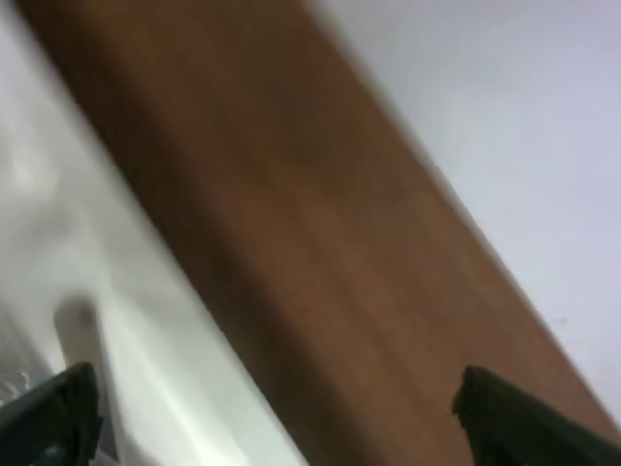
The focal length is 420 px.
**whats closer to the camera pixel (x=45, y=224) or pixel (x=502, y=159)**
pixel (x=45, y=224)

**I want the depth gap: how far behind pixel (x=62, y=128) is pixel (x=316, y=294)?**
around 0.073 m

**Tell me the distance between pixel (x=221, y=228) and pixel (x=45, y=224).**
around 0.089 m

